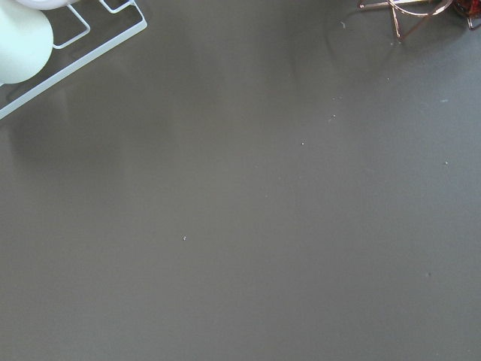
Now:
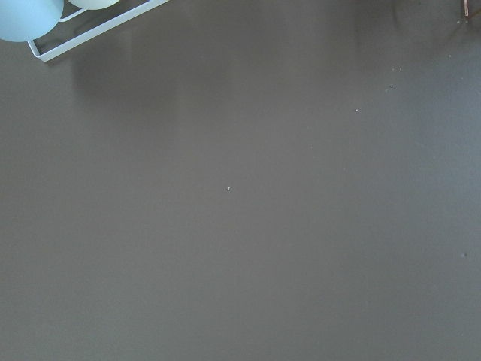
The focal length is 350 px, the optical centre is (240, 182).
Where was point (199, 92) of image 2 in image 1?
[142, 144]
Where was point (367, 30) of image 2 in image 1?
[303, 63]
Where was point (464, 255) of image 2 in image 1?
[427, 274]
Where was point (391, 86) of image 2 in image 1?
[333, 115]
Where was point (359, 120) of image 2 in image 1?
[306, 153]
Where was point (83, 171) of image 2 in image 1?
[32, 240]
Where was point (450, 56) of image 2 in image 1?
[388, 78]
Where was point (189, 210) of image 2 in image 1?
[145, 266]
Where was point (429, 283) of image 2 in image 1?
[397, 308]
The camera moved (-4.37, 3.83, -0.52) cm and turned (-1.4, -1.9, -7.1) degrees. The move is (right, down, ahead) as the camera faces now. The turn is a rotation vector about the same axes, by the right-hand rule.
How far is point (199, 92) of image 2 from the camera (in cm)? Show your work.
In image 1: (142, 144)
Lens distortion: small
Without the rotation = (142, 144) rotated by (1.4, 1.9, 7.1) degrees = (160, 125)
Disparity in x = 160 - 199 = -39 px
Pixels from centre = 160 - 240 = -80 px
Depth = (focal length × move right - pixels from centre × move ahead) / disparity = (350 × (-4.37) - (-80) × (-0.52)) / (-39) = (-1529.5 - 41.6) / (-39) = -1571.1 / (-39) = 40.3 cm
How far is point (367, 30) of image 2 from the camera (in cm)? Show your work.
In image 1: (303, 63)
Lens distortion: small
Without the rotation = (303, 63) rotated by (1.4, 1.9, 7.1) degrees = (331, 62)
Disparity in x = 331 - 367 = -36 px
Pixels from centre = 331 - 240 = 91 px
Depth = (focal length × move right - pixels from centre × move ahead) / disparity = (350 × (-4.37) - 91 × (-0.52)) / (-36) = (-1529.5 - (-47.32)) / (-36) = -1482.18 / (-36) = 41.2 cm
